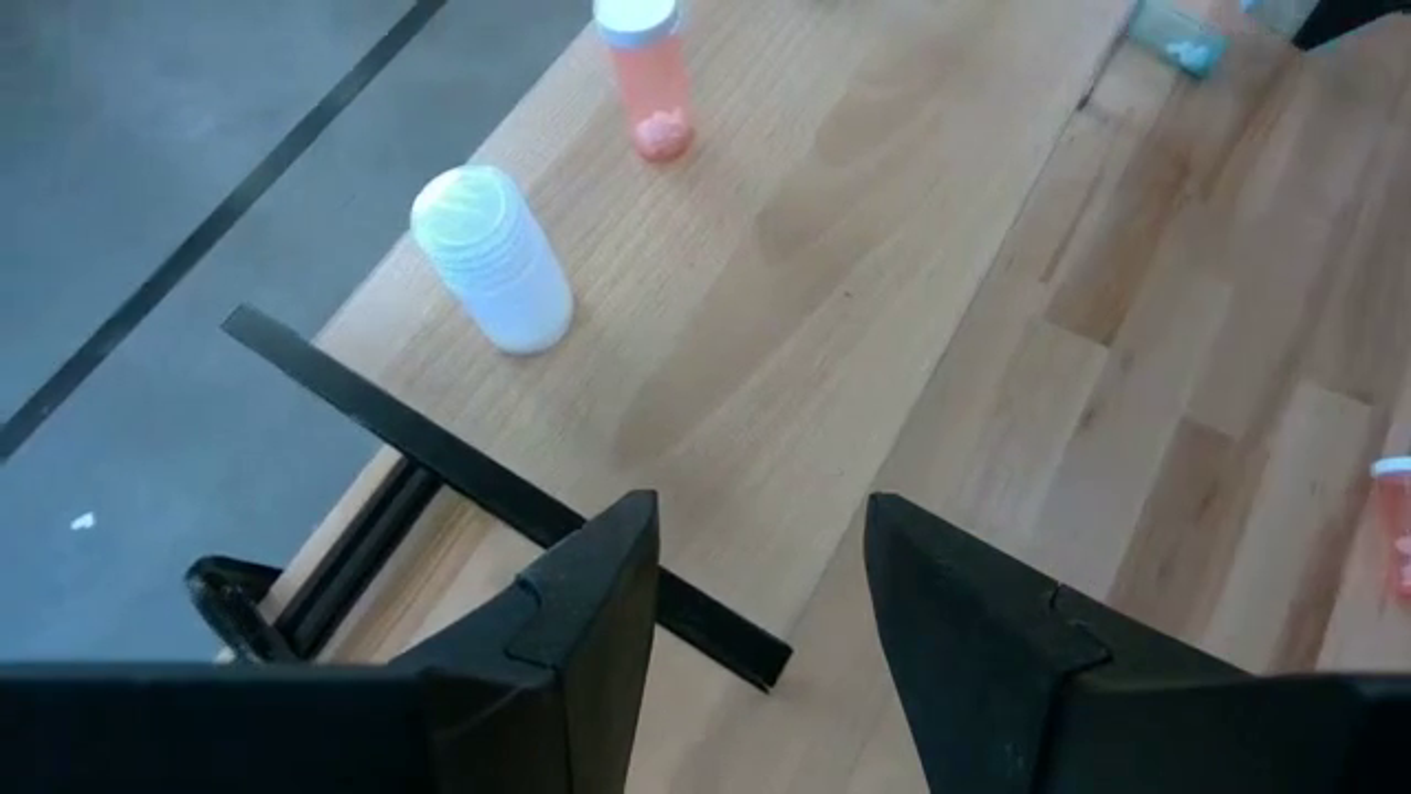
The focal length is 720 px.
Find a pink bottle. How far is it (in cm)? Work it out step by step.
Location: (664, 122)
Edges: (618, 83), (686, 72)
Span in the image = √((686 − 618)² + (83 − 72)²) = 69 px
Physical span ≈ 2.4 cm
Depth = focal length × physical span ÷ span in the image = 720 × 2.4 ÷ 69 = 25.0 cm
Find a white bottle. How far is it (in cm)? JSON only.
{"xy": [477, 232], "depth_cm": 19.9}
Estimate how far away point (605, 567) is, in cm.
7.7
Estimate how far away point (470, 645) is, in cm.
6.1
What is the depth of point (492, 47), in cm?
169.7
